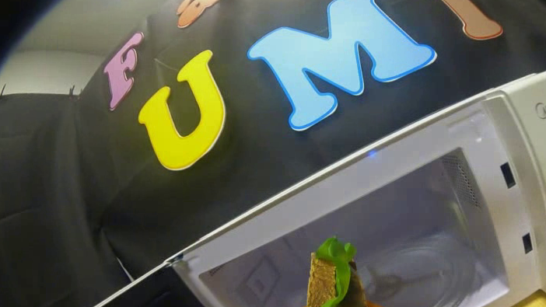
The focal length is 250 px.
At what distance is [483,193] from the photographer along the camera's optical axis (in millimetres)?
142

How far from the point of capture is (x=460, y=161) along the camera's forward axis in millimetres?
162

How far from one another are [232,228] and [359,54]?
47.4cm

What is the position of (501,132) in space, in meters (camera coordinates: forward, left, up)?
(0.131, -0.160, 0.029)

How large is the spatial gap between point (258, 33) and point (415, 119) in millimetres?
448

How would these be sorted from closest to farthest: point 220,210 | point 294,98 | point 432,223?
1. point 432,223
2. point 294,98
3. point 220,210

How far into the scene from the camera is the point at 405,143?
0.158m

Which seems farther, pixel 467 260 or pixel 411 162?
pixel 467 260

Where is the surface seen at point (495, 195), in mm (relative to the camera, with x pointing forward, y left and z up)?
(138, -168, -28)

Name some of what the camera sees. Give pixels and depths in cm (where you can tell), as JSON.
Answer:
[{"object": "smooth casing", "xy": [533, 148], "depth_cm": 10.6}, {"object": "round glass turntable", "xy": [433, 287]}]

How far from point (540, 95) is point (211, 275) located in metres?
0.328

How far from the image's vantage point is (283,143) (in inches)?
21.56

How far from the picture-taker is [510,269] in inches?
5.01

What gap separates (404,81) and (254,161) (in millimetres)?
375

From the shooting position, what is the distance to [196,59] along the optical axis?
66.5cm

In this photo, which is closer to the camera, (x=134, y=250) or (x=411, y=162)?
(x=411, y=162)

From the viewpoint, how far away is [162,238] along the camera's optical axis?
689 mm

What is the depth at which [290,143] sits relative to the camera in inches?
21.32
